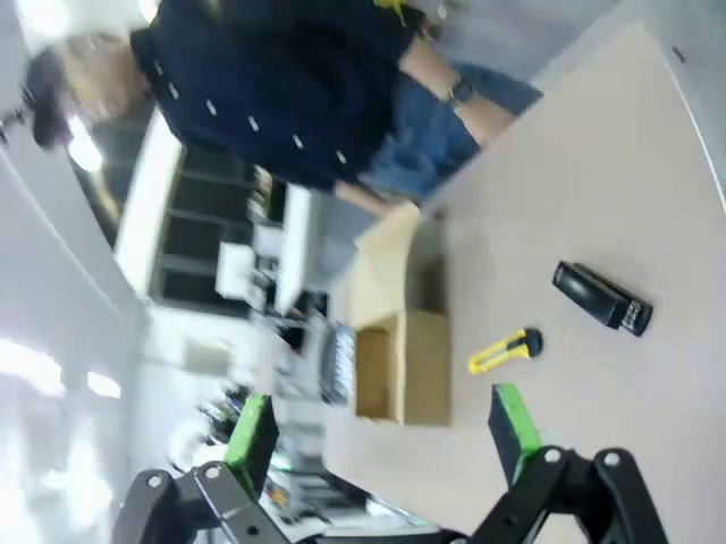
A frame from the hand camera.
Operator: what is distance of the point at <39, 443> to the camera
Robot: Depth: 2.196 meters.
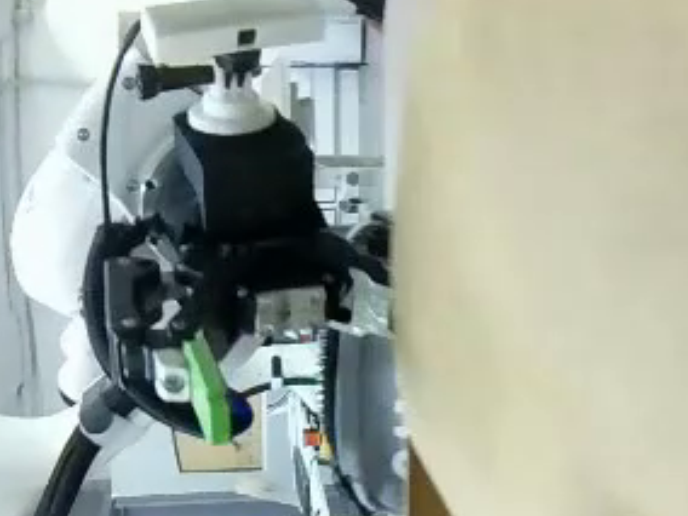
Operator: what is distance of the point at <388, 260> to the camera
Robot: Depth: 0.392 meters.
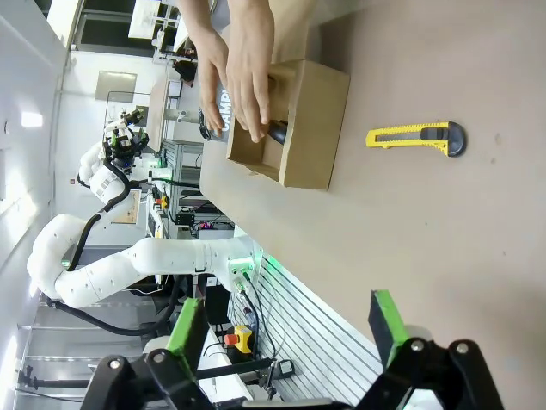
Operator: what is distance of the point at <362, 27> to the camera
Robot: Depth: 0.409 meters.
